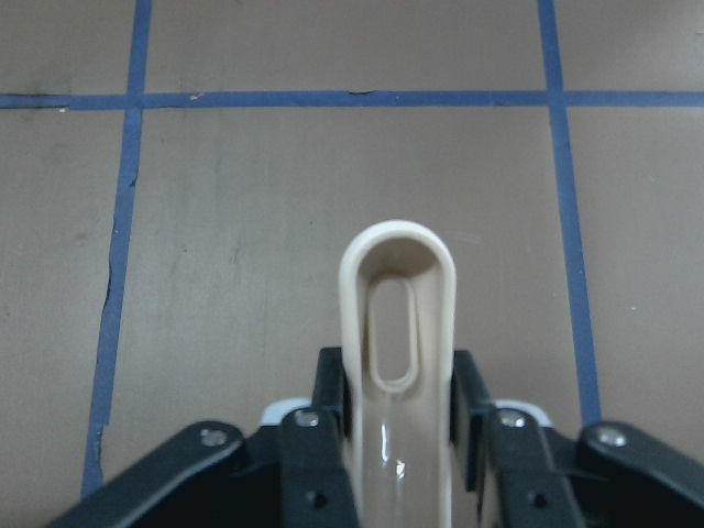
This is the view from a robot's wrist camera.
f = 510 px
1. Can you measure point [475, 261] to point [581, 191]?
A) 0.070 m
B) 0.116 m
A)
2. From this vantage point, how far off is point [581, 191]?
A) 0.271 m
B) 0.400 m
A)
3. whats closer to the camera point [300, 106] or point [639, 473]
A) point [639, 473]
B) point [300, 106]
A)
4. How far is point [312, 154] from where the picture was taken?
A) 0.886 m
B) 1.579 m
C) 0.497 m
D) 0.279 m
D)
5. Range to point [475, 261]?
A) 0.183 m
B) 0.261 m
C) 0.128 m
B)
